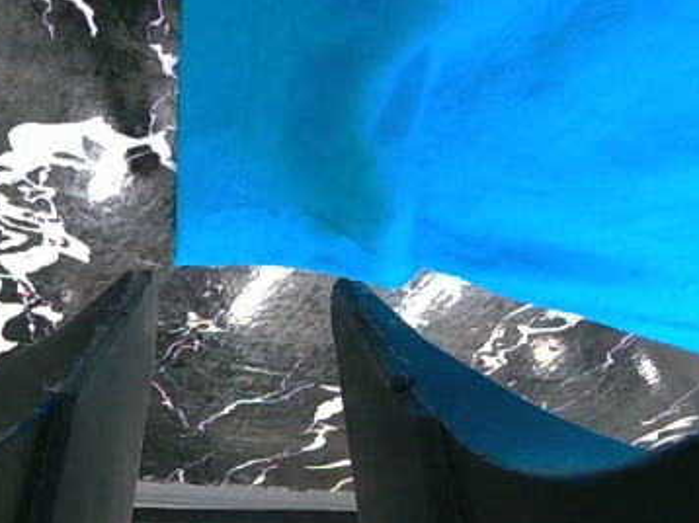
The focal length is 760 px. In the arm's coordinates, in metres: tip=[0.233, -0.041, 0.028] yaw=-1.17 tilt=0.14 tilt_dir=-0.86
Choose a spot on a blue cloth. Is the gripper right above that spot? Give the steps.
Blue cloth: at (532, 0)
Spot straight below the gripper: (237, 240)
Gap right in the image ~ 0.048 m
Gap up in the image ~ 0.055 m
Image right, in the arm's axes = (cos(yaw), sin(yaw)) = (cos(-1.17), sin(-1.17)) = (0.390, -0.921)
Image up, in the arm's axes = (-sin(yaw), cos(yaw)) = (0.921, 0.390)
Move = gap right * image right + gap up * image up = 0.048 * (0.390, -0.921) + 0.055 * (0.921, 0.390) = (0.069, -0.023) m
Goal = tip + move = (0.233, -0.041) + (0.069, -0.023) = (0.302, -0.064) m
Length of the move = sqrt(0.069**2 + (-0.023)**2) = 0.073 m
Lined up (within 0.02 m)? 0.073 >= 0.02, so no
